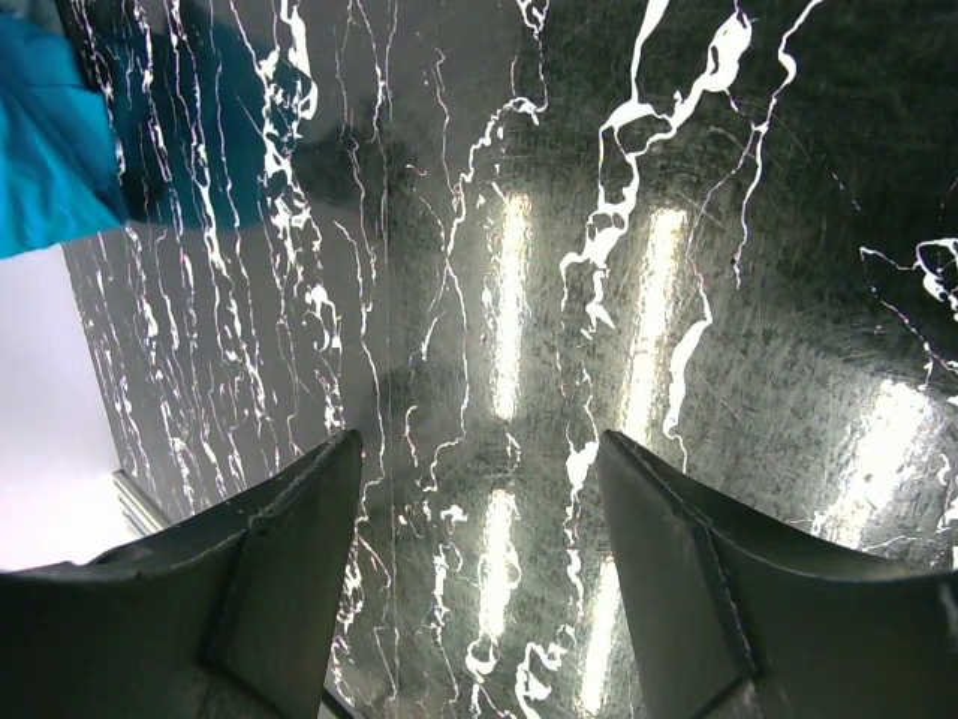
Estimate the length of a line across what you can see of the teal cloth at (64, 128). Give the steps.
Actual span ≈ 16.0 cm
Edge pixels: (64, 41), (64, 240)
Span in the image = 240 − 41 = 199 px
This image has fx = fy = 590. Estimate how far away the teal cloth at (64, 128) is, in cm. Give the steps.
Distance from the camera = focal length × actual span ÷ span in the image = 590 × 16.0 ÷ 199 = 47.4 cm
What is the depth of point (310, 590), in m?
0.105
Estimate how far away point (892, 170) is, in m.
0.154
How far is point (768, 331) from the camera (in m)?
0.188
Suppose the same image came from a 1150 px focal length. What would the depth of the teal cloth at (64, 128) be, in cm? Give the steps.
Distance from the camera = focal length × actual span ÷ span in the image = 1150 × 16.0 ÷ 199 = 92.5 cm
